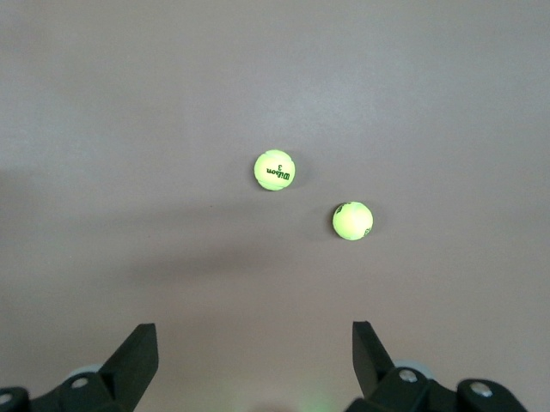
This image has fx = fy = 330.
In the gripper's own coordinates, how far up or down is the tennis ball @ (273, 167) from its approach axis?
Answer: 3 inches up.
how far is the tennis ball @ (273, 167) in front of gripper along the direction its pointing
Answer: Roughly 15 inches.
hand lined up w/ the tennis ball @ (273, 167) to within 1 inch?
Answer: Nope.
